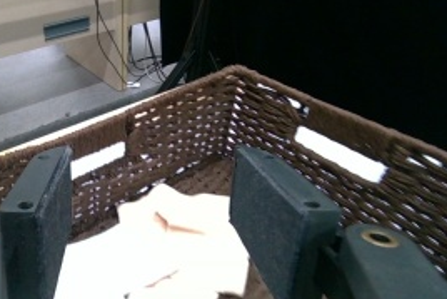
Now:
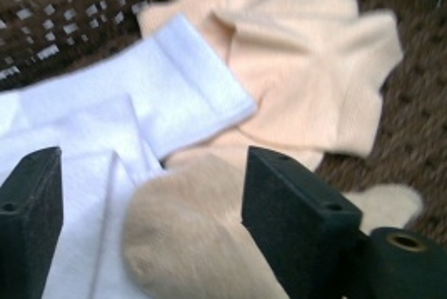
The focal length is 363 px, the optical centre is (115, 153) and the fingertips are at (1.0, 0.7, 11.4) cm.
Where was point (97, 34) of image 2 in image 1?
[93, 218]
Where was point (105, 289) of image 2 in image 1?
out of view
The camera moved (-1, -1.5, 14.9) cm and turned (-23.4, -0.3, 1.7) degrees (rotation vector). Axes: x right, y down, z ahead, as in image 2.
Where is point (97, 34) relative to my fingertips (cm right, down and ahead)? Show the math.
Match in image 1: (93, 218)
Lens distortion: small
Corrected for the turn = (93, 218) rotated by (23.4, 0.3, -1.7) degrees = (94, 68)
Disparity in y = 68 - 34 = 34 px
Pixels from centre = 68 - 153 = -85 px
Depth = (focal length * move down - pixels from centre * move ahead) / disparity = (363 * (-1.5) - (-85) * 14.9) / 34 = (-544.5 - (-1266.5)) / 34 = 722 / 34 = 21.2 cm
Right of the camera = (x - centre x) * depth / focal length = (97 - 115) * 21.2 / 363 = -1.1 cm
Down from the camera = (y - centre y) * depth / focal length = (34 - 153) * 21.2 / 363 = -6.9 cm
Offset = (right, down, depth) - fingertips = (-1.1, -6.9, 21.2) - (1.0, 0.7, 11.4) = (-2.1, -7.6, 9.8) cm
Would the fingertips close on that exact spot? no
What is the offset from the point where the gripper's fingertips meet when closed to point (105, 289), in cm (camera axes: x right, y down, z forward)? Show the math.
Match in image 1: out of view, so can't triangulate
Depth ≈ 13.3 cm
Right of the camera = (x - centre x) * depth / focal length = (105 - 115) * 13.3 / 363 = -0.4 cm
Down from the camera = (y - centre y) * depth / focal length = (289 - 153) * 13.3 / 363 = 5.0 cm
Offset = (right, down, depth) - fingertips = (-0.4, 5.0, 13.3) - (1.0, 0.7, 11.4) = (-1.4, 4.3, 1.9) cm
Would the fingertips close on that exact spot? no
